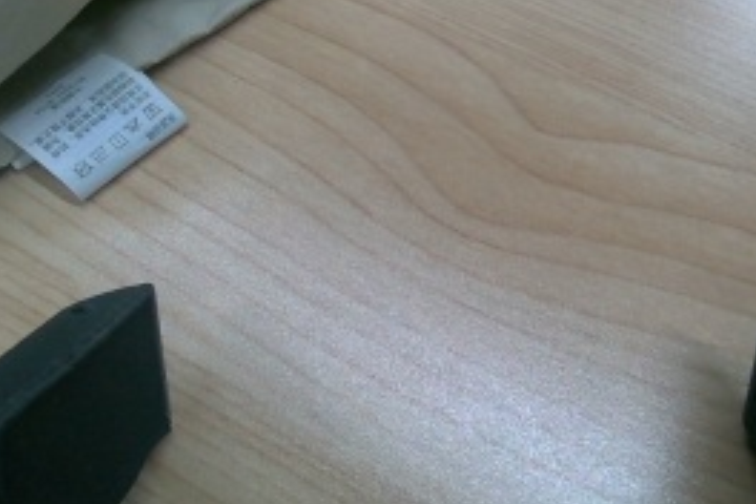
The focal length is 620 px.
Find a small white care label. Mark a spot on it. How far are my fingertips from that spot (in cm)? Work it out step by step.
Where the fingertips would meet: at (449, 310), depth ~ 11.2 cm
Small white care label: at (90, 127), depth ~ 12.0 cm
Forward = object depth - fingertip depth = 12.0 - 11.2 = 0.8 cm
Right of the fingertips ~ -6.9 cm
Down from the fingertips ~ -3.5 cm
Distance = sqrt(forward**2 + right**2 + down**2) = sqrt(0.8**2 + (-6.9)**2 + (-3.5)**2) = 7.8 cm
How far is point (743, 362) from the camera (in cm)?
10.2
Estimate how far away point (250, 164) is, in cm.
12.1
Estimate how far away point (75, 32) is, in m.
0.132
